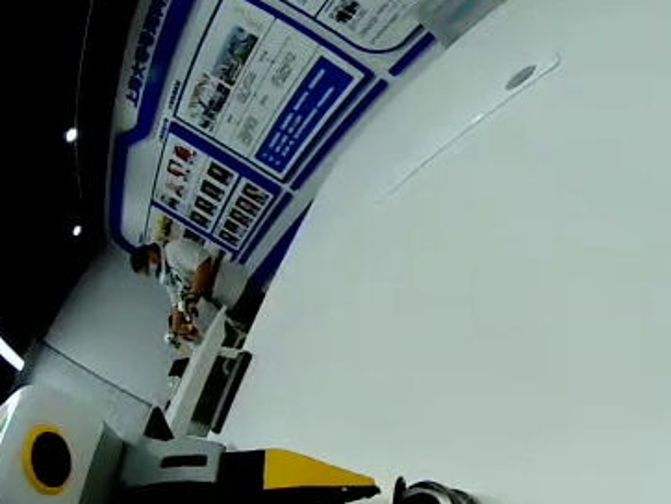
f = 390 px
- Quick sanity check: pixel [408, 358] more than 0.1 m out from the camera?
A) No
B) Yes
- B) Yes
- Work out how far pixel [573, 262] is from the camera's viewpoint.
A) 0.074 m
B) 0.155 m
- B) 0.155 m
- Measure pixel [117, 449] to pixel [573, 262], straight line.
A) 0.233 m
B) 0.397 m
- A) 0.233 m
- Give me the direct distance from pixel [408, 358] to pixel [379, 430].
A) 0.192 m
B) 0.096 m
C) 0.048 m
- C) 0.048 m
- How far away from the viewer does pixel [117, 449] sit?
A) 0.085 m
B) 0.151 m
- B) 0.151 m
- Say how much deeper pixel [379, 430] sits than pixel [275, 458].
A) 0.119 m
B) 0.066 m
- B) 0.066 m
